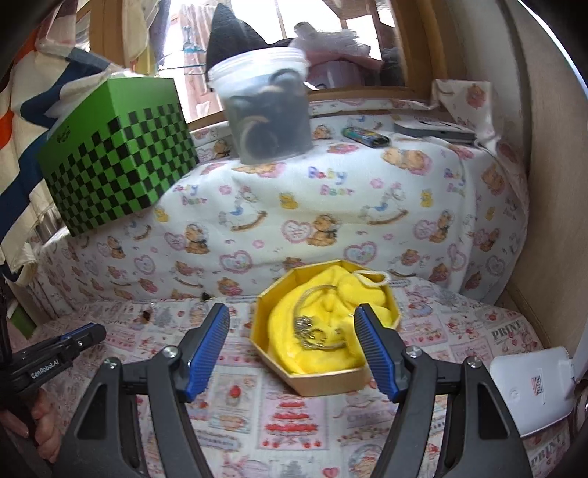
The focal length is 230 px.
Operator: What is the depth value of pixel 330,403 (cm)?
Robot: 14.2 cm
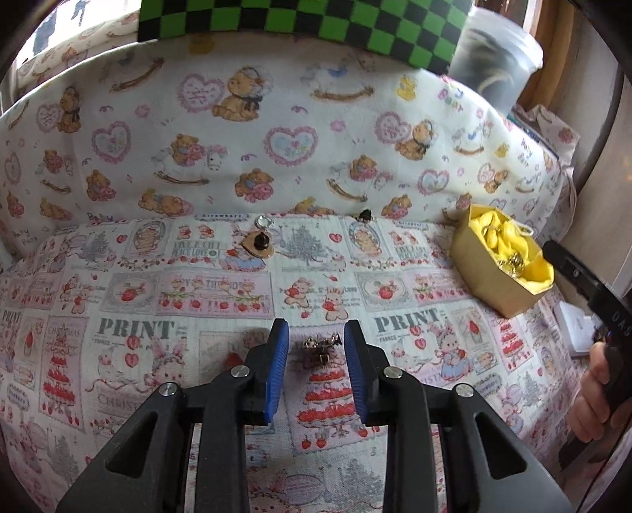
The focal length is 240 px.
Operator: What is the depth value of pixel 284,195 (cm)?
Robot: 18.6 cm
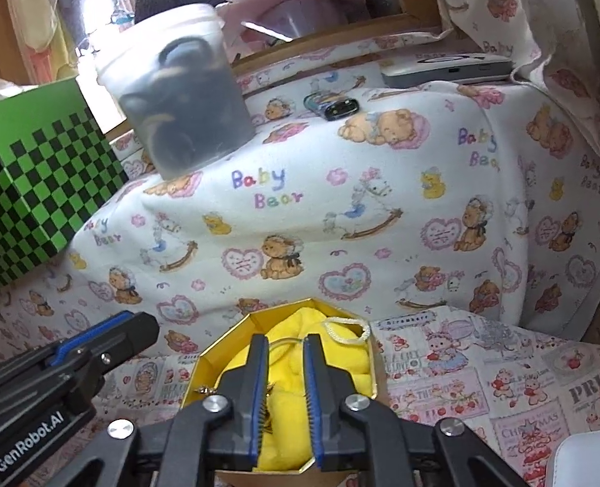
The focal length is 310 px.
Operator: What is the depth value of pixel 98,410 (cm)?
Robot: 21.9 cm
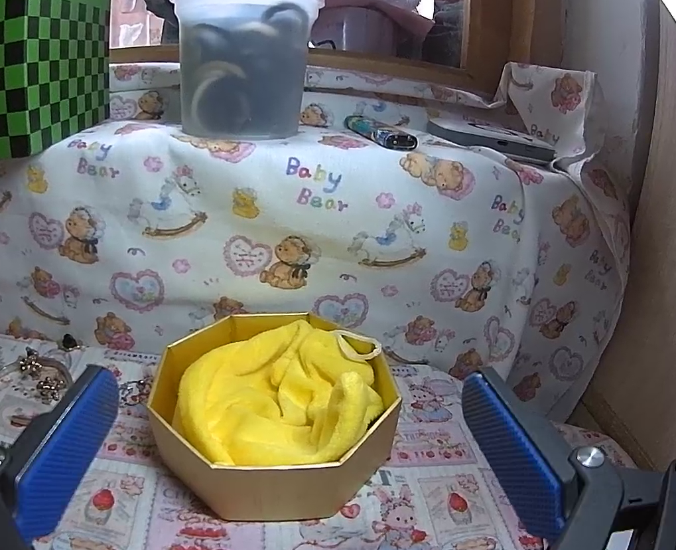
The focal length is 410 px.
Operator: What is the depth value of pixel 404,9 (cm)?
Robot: 35.9 cm
